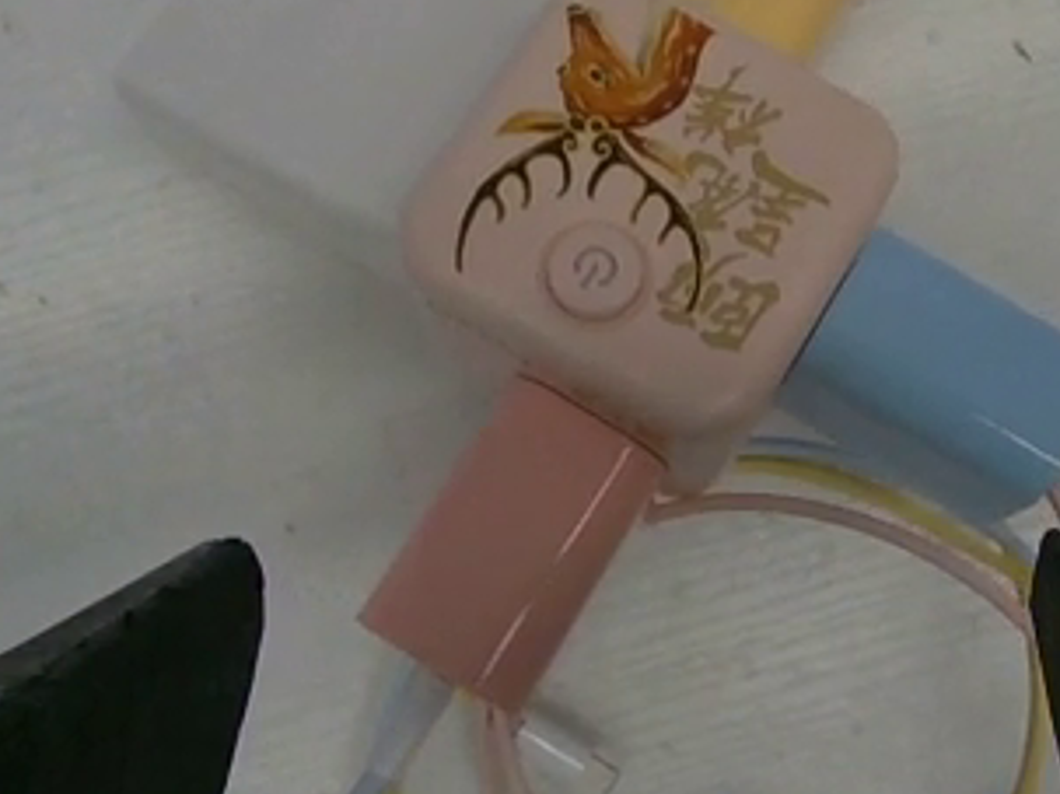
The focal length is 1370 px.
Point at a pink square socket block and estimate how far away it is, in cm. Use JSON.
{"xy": [659, 194], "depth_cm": 18.8}
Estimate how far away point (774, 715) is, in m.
0.273
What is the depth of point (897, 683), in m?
0.277
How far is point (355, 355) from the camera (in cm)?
25.5
